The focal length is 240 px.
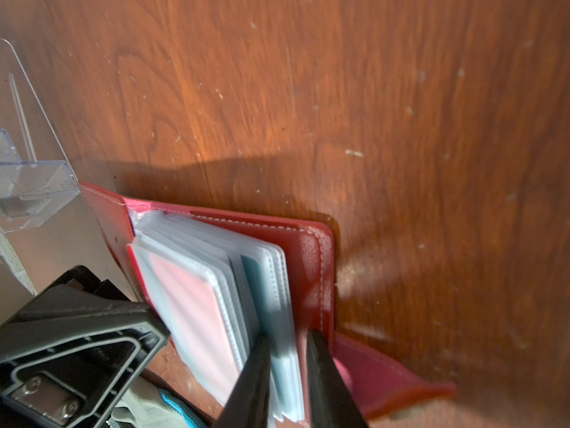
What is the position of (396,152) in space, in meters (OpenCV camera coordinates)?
(0.028, -0.015, 0.060)

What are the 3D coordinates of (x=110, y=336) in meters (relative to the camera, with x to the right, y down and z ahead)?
(-0.082, 0.054, 0.115)

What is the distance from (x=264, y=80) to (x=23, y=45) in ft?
0.636

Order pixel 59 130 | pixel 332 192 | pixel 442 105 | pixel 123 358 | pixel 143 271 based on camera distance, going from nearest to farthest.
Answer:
1. pixel 442 105
2. pixel 332 192
3. pixel 143 271
4. pixel 123 358
5. pixel 59 130

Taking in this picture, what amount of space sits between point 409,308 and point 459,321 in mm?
12

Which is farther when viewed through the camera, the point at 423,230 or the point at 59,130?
the point at 59,130

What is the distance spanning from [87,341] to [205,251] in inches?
3.39

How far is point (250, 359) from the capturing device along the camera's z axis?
7.8 cm

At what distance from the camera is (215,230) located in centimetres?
9.4

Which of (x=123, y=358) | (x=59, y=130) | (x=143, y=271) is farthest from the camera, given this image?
(x=59, y=130)

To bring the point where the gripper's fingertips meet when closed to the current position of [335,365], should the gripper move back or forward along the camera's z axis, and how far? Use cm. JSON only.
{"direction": "back", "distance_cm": 2.0}

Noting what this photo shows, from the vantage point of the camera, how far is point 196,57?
83 millimetres

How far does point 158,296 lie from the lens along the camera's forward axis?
0.103 m

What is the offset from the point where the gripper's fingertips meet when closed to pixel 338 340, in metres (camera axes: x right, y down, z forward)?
(0.020, -0.004, -0.004)

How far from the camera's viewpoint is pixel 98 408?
0.127 meters

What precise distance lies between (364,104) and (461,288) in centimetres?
5.2

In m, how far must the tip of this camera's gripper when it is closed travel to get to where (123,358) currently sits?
0.090

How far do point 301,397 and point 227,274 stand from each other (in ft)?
0.190

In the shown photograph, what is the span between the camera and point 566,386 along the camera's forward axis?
58 millimetres

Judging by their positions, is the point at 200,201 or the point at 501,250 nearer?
the point at 501,250

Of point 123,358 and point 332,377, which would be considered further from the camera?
point 123,358

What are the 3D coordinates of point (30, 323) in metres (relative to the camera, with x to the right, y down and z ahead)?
(-0.119, 0.048, 0.115)

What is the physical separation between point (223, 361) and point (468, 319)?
7.9cm

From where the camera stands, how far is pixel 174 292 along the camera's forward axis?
88 millimetres

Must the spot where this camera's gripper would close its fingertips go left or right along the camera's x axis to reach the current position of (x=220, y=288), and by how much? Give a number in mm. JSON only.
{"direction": "left", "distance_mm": 20}

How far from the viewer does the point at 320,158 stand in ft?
0.236

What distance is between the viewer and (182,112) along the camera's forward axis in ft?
0.318
